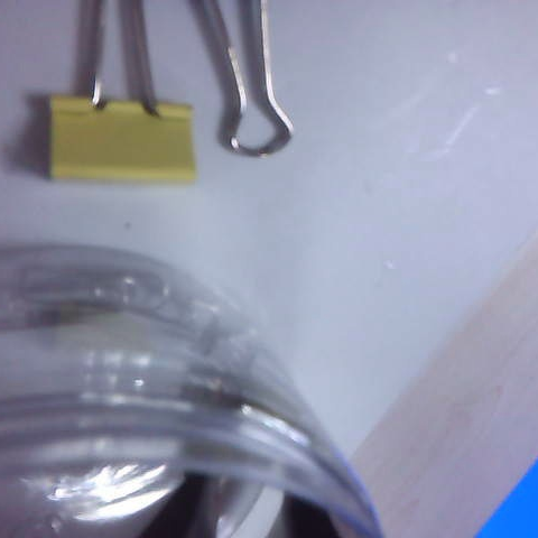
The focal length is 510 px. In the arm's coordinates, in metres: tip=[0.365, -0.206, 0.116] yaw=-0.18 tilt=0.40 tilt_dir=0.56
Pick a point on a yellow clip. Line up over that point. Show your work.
Yellow clip: at (118, 140)
Spot straight below the gripper: (218, 367)
Gap right in the image: about -0.021 m
Gap up in the image: about 0.059 m
Image right, in the arm's axes = (cos(yaw), sin(yaw)) = (cos(-0.18), sin(-0.18)) = (0.984, -0.179)
Image up, in the arm's axes = (-sin(yaw), cos(yaw)) = (0.179, 0.984)
Move = gap right * image right + gap up * image up = -0.021 * (0.984, -0.179) + 0.059 * (0.179, 0.984) = (-0.010, 0.062) m
Target = tip + move = (0.365, -0.206) + (-0.010, 0.062) = (0.355, -0.144) m
Distance to move = sqrt((-0.010)^2 + 0.062^2) = 0.063 m
Lined up before the move (within 0.02 m)? 0.063 >= 0.02, so no
